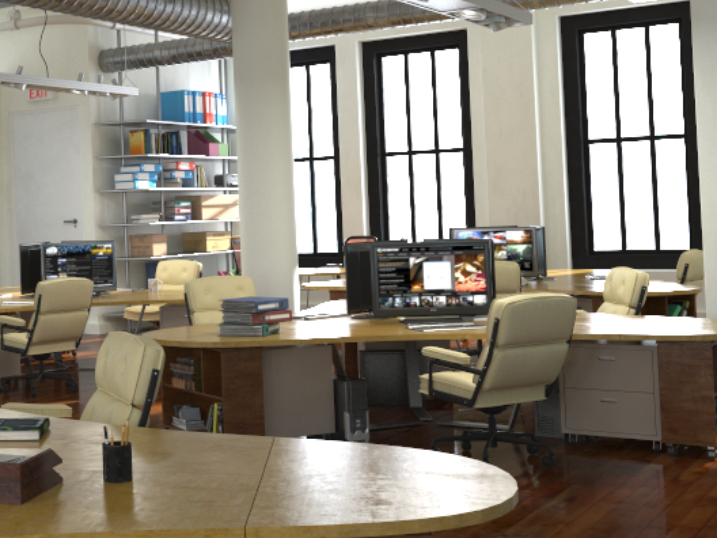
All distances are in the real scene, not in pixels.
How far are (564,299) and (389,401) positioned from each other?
264 centimetres

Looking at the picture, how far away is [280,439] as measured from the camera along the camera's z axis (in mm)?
4361

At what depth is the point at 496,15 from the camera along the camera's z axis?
9184 millimetres

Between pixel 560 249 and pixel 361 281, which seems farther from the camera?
pixel 560 249

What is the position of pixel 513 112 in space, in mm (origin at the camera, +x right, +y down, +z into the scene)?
(1958, -2072, 16855)

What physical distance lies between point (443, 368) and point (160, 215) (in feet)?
21.7

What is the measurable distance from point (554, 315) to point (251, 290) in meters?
3.24

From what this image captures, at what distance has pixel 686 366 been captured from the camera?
314 inches

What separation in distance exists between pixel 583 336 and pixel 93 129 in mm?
9120

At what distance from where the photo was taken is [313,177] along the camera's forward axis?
18640 millimetres

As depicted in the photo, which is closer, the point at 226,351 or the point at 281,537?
the point at 281,537

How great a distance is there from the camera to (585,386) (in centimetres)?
831

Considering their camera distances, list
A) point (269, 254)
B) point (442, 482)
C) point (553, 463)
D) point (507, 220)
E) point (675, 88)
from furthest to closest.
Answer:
1. point (675, 88)
2. point (507, 220)
3. point (269, 254)
4. point (553, 463)
5. point (442, 482)

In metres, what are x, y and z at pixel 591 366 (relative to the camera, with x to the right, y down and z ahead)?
(1.38, 0.59, 8.29)

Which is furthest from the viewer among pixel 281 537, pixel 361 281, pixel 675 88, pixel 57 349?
pixel 675 88

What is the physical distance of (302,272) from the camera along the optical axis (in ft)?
51.8

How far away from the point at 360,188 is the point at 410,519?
14829mm

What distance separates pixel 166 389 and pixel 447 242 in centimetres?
216

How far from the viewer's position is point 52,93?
15.5 m

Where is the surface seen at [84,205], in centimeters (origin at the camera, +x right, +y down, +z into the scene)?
(-349, -80, 1554)

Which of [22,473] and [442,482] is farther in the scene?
[442,482]

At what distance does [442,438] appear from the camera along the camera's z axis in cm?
778

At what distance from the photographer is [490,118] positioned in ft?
55.7
